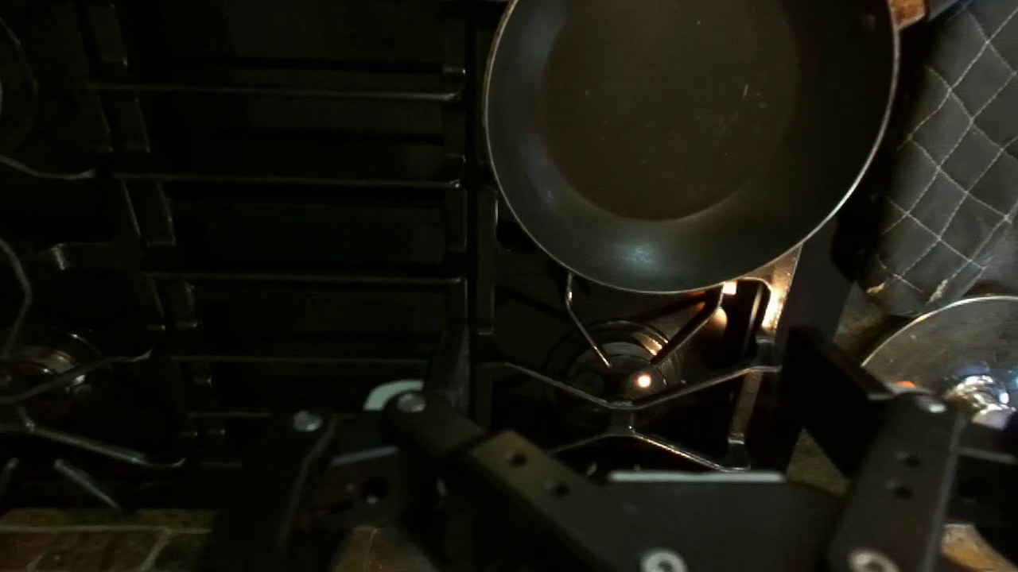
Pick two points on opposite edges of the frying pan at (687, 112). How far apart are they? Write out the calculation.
True size ≈ 19.4 cm
Edge pixels: (487, 146), (876, 146)
Size in the image = 876 - 487 = 389 px
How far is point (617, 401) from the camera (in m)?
0.43
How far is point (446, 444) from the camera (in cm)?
9.9
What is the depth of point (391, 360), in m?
0.43
